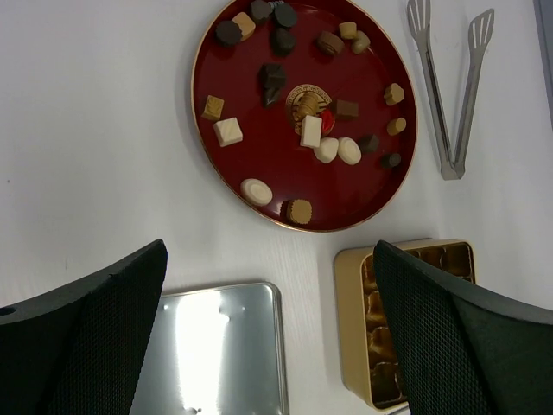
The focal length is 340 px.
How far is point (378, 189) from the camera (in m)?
0.45
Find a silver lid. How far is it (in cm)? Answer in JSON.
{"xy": [216, 346], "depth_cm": 36.8}
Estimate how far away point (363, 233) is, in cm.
44.8
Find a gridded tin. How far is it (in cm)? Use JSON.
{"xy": [350, 320], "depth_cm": 40.0}
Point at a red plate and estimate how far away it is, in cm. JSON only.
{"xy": [363, 186], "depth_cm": 44.6}
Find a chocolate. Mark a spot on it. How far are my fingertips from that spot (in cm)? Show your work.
Where the fingertips would meet: pixel (269, 250), depth ≈ 14.9 cm
Chocolate: pixel (312, 130), depth ≈ 40.6 cm
Forward = object depth - fingertip depth = 40.6 - 14.9 = 25.7 cm
Right of the fingertips ≈ 4.5 cm
Down from the fingertips ≈ -11.2 cm
Total distance = √(forward² + right² + down²) = √(25.7² + 4.5² + (-11.2)²) = 28.4 cm
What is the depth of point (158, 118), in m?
0.36
